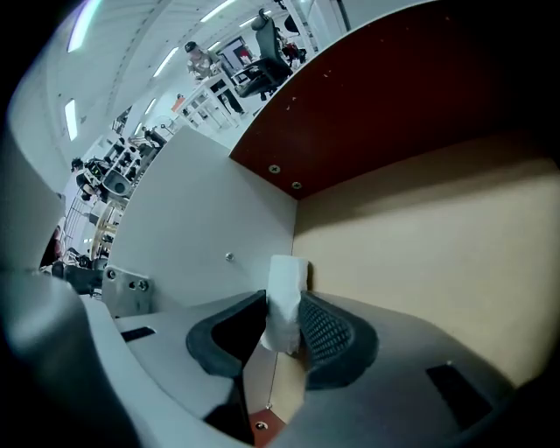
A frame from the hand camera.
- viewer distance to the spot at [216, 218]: 108 millimeters.
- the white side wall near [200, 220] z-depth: 99 millimeters.
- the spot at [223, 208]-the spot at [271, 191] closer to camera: The spot at [223, 208].
